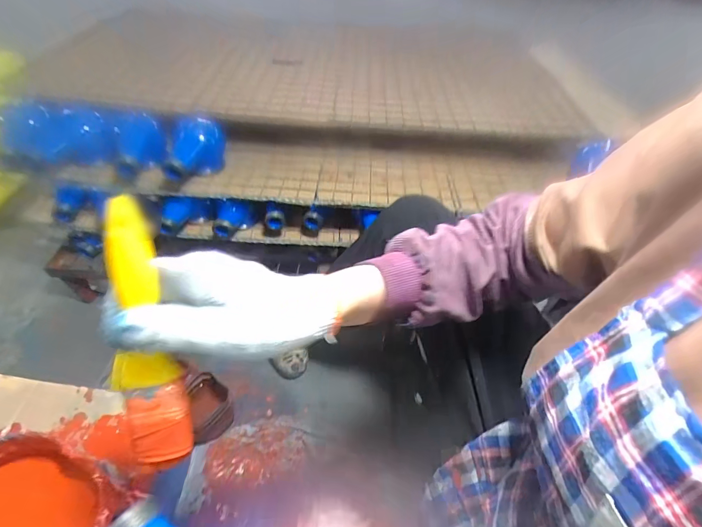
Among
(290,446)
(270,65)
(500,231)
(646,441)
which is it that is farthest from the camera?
(270,65)

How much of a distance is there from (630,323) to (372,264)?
0.565ft

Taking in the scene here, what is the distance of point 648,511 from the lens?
0.157 m

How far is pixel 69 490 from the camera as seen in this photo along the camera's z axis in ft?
1.166

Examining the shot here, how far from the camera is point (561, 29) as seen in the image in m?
0.964

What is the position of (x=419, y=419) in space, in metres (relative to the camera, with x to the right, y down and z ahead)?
(0.134, 0.302, 0.702)

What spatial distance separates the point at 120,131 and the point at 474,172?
0.678 meters

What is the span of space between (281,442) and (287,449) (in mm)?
20

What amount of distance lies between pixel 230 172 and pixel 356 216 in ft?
0.872

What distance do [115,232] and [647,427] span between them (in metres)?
0.283

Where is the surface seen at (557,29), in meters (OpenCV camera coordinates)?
(0.556, -0.629, 0.973)

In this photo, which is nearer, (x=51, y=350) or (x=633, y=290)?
(x=633, y=290)

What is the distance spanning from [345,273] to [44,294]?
89.8 centimetres

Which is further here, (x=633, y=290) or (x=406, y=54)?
(x=406, y=54)

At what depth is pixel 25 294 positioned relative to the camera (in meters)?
0.845

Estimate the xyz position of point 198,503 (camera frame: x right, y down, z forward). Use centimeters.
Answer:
(-24.7, 38.8, 58.4)

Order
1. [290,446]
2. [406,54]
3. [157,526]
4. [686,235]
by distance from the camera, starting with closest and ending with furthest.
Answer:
[686,235] → [157,526] → [406,54] → [290,446]

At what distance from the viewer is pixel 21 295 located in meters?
0.843

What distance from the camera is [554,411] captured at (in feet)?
0.746

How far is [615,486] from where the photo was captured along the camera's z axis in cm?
17.4

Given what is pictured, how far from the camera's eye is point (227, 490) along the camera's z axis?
0.598 metres

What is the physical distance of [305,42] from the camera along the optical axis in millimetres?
589

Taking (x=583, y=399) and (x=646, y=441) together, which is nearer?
(x=646, y=441)
